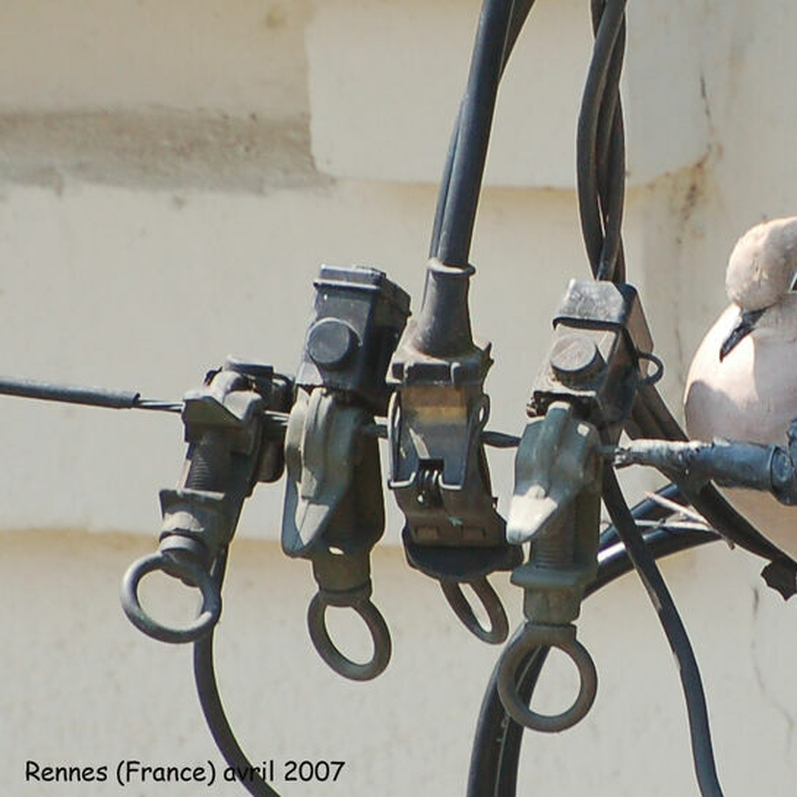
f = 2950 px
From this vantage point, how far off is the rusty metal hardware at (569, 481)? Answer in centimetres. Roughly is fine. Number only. 84
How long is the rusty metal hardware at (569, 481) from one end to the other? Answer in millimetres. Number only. 130
